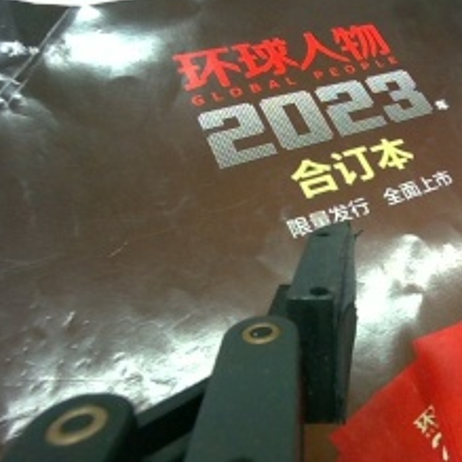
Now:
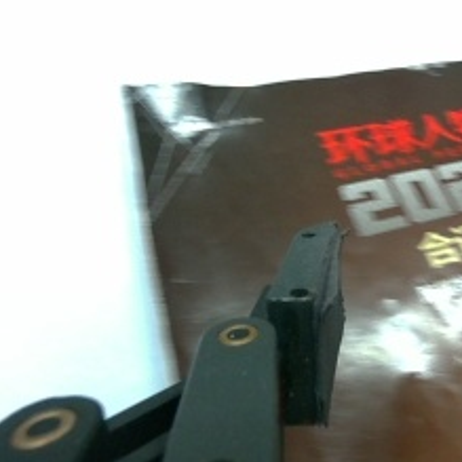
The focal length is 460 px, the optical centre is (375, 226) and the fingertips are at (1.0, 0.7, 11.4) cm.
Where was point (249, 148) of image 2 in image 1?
[83, 75]
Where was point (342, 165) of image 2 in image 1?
[202, 91]
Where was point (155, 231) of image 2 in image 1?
out of view
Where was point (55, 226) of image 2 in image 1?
out of view
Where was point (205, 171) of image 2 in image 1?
[19, 102]
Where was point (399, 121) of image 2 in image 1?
[272, 40]
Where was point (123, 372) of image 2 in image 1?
out of view
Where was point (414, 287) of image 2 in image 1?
[285, 221]
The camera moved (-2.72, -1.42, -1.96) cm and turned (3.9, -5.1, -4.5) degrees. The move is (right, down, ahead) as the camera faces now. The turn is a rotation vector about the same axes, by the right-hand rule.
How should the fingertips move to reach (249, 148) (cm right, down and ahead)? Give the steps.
Same point in image 1: (83, 75)
Lens distortion: small
Corrected for the turn = (83, 75) rotated by (-3.9, 5.1, 4.5) degrees = (153, 96)
Disparity in x = 153 - 249 = -96 px
Pixels from centre = 153 - 375 = -222 px
Depth = (focal length * move right - pixels from centre * move ahead) / disparity = (460 * (-2.72) - (-222) * (-1.96)) / (-96) = (-1251.2 - 435.12) / (-96) = -1686.32 / (-96) = 17.6 cm
Right of the camera = (x - centre x) * depth / focal length = (249 - 375) * 17.6 / 460 = -4.8 cm
Down from the camera = (y - centre y) * depth / focal length = (148 - 226) * 17.6 / 460 = -3.0 cm
From the fingertips = (right, down, depth) - fingertips = (-4.8, -3.0, 17.6) - (1.0, 0.7, 11.4) = (-5.8, -3.7, 6.2) cm
Between the fingers? no
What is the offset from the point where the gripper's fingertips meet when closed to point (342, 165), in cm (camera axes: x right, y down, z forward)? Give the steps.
Same point in image 1: (202, 91)
Lens distortion: small
Corrected for the turn = (202, 91) rotated by (-3.9, 5.1, 4.5) degrees = (259, 117)
Disparity in x = 259 - 342 = -83 px
Pixels from centre = 259 - 375 = -116 px
Depth = (focal length * move right - pixels from centre * move ahead) / disparity = (460 * (-2.72) - (-116) * (-1.96)) / (-83) = (-1251.2 - 227.36) / (-83) = -1478.56 / (-83) = 17.8 cm
Right of the camera = (x - centre x) * depth / focal length = (342 - 375) * 17.8 / 460 = -1.3 cm
Down from the camera = (y - centre y) * depth / focal length = (165 - 226) * 17.8 / 460 = -2.4 cm
From the fingertips = (right, down, depth) - fingertips = (-1.3, -2.4, 17.8) - (1.0, 0.7, 11.4) = (-2.3, -3.1, 6.4) cm
Between the fingers? no
